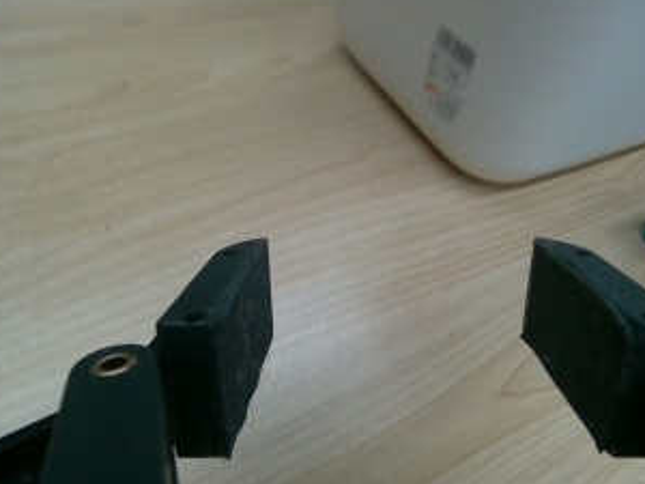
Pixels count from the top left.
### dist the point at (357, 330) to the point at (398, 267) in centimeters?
3.5 centimeters

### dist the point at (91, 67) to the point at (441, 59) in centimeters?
18.5 centimeters

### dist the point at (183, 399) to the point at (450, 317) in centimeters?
12.9 centimeters

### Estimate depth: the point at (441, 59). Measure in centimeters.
20.1 centimeters

